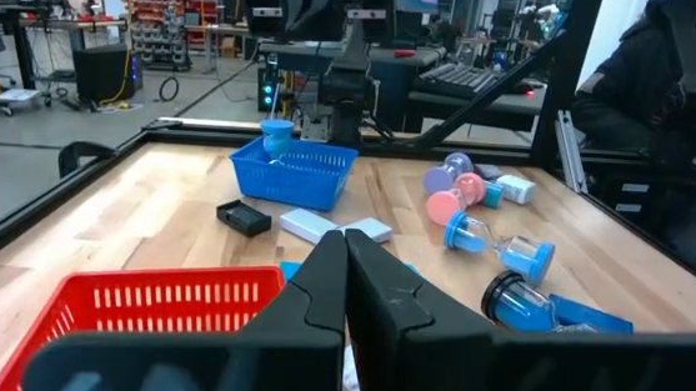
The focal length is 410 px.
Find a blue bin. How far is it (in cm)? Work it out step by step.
Position in the image: (294, 174)
Edge pixels: (233, 162), (345, 181)
Span in pixels = sqrt((345 - 233)^2 + (181 - 162)^2) = 114 px
Physical span: about 14.7 cm
Depth = focal length * physical span / span in pixels = 410 * 14.7 / 114 = 52.9 cm
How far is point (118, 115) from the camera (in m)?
3.933
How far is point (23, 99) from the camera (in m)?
3.734
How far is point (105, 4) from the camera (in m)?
4.718
